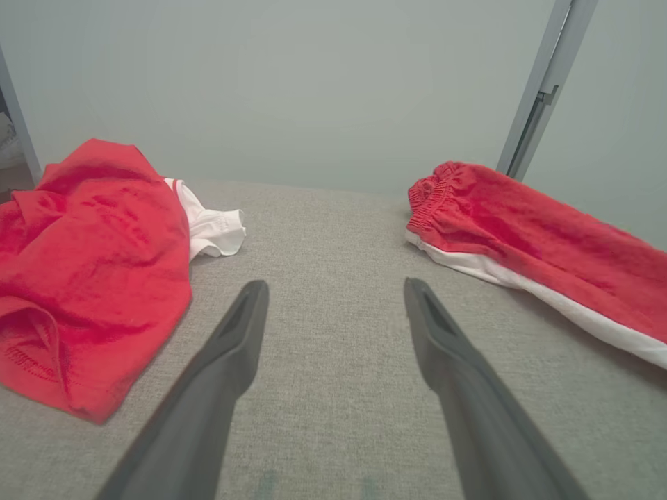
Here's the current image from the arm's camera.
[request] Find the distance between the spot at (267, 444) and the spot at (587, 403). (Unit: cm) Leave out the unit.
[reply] 19.0
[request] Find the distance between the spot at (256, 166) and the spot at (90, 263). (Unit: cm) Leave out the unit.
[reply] 52.4
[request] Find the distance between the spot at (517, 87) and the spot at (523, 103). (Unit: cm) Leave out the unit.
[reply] 3.4
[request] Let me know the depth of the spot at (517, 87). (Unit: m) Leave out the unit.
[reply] 0.631
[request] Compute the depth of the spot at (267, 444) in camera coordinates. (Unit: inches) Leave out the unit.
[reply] 6.5
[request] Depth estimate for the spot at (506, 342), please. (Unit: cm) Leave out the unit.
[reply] 22.9
